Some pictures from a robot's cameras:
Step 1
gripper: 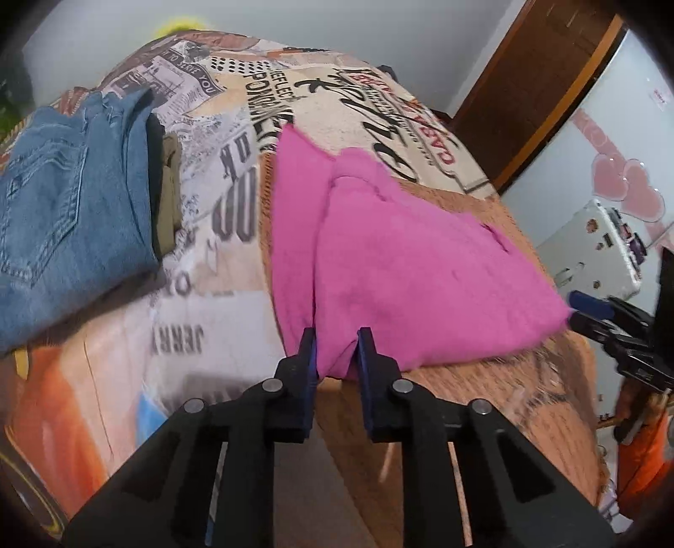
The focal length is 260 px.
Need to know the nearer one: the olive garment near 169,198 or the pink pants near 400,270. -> Looks like the pink pants.
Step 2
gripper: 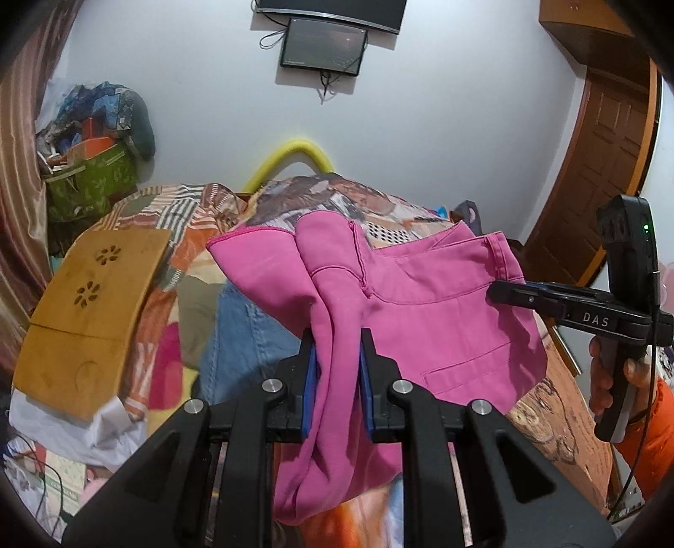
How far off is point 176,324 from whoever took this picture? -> About 14 in.
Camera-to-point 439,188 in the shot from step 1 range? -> It's roughly 11 in from the lens.
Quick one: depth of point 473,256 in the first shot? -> Somewhere near 7 in.
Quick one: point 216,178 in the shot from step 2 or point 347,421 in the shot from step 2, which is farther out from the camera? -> The farther one is point 216,178 in the shot from step 2.
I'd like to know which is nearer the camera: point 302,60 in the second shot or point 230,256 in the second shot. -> Point 230,256 in the second shot is nearer.
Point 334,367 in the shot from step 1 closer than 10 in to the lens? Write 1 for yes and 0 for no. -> 1
